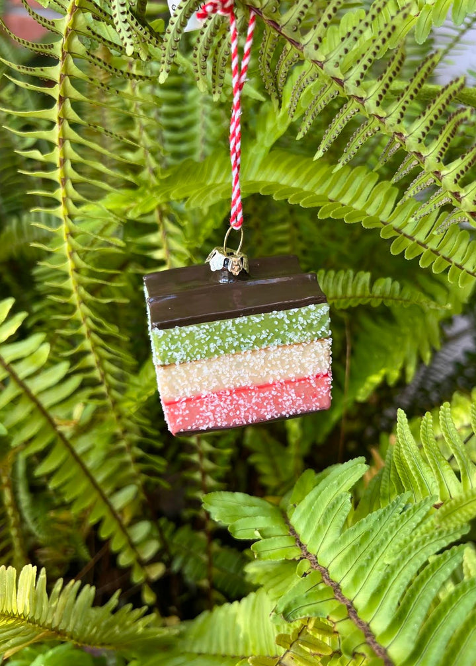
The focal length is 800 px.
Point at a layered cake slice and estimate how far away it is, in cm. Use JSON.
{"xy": [238, 344], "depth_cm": 23.6}
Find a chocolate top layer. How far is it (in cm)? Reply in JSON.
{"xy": [228, 295], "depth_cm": 23.3}
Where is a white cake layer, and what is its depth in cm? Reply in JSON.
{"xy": [243, 369], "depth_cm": 24.2}
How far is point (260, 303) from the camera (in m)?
0.231
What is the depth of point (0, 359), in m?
0.282
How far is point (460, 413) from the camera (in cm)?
29.3
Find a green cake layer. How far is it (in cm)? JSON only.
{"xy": [240, 333], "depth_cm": 23.4}
